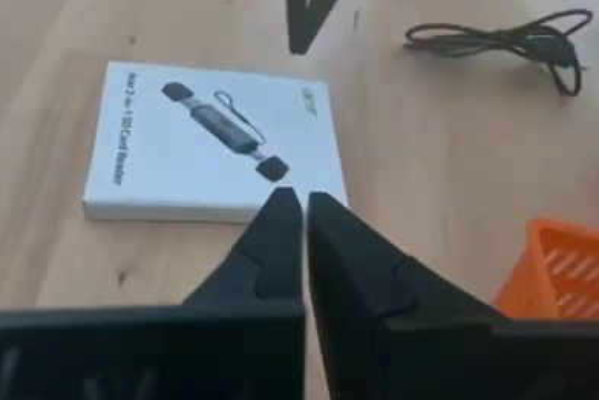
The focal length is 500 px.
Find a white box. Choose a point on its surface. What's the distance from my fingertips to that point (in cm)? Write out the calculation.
Where the fingertips would meet: at (315, 225), depth ≈ 10.9 cm
White box: at (187, 164), depth ≈ 22.8 cm
Ahead = object depth − fingertip depth = 22.8 − 10.9 = 11.9 cm
Right of the fingertips ≈ -4.7 cm
Down from the fingertips ≈ -0.8 cm
Total distance = √(ahead² + right² + down²) = √(11.9² + (-4.7)² + (-0.8)²) = 12.8 cm
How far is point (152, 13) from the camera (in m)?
0.312
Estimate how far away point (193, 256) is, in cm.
21.3
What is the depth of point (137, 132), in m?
0.235
